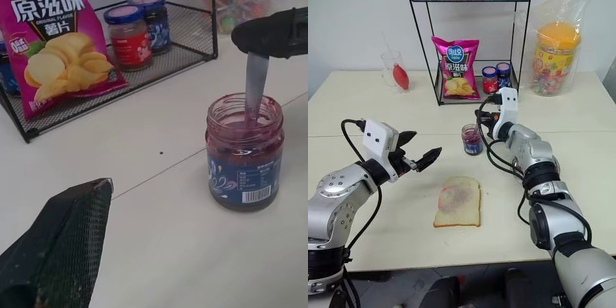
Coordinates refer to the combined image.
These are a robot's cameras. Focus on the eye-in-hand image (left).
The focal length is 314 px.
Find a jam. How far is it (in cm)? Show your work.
Location: (246, 153)
Edges: (207, 152), (281, 152)
Span in the image = 281 - 207 = 74 px
Actual span ≈ 5.3 cm
Depth = focal length * actual span / span in the image = 314 * 5.3 / 74 = 22.5 cm
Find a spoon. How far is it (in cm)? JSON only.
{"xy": [254, 87], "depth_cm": 22.3}
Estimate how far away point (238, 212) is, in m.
0.250
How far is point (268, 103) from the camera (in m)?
0.224
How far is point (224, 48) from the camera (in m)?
0.502
